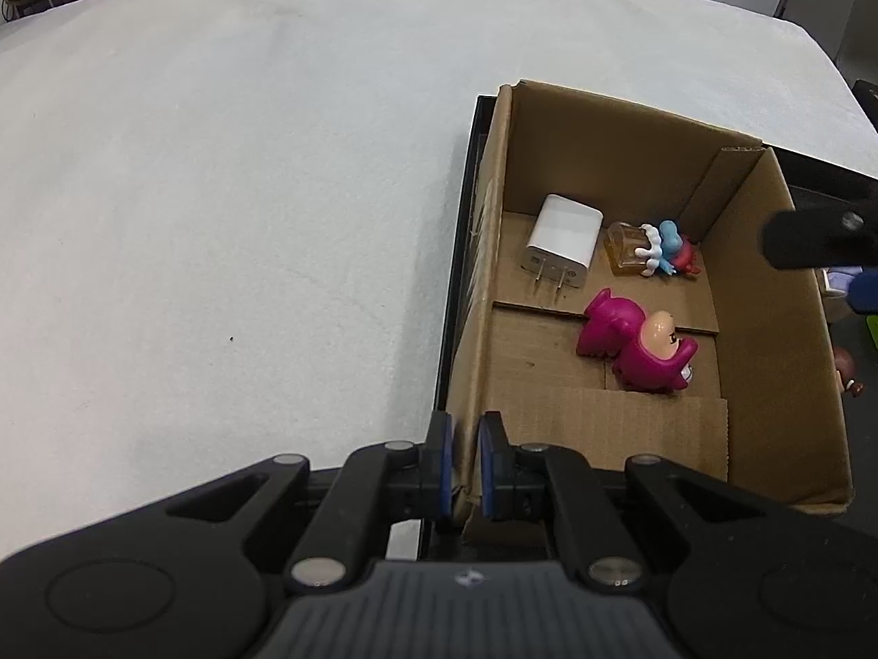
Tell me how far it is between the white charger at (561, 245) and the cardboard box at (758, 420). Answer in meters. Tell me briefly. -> Best guess: 0.139 meters.
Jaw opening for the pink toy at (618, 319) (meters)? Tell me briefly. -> 0.024 meters
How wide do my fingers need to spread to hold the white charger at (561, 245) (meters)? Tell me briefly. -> Around 0.035 meters across.
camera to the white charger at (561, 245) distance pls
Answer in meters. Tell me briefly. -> About 0.269 meters.
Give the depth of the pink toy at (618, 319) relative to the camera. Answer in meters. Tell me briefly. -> Somewhere near 0.241 meters.
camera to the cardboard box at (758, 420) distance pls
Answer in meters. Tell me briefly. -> 0.218 meters from the camera.
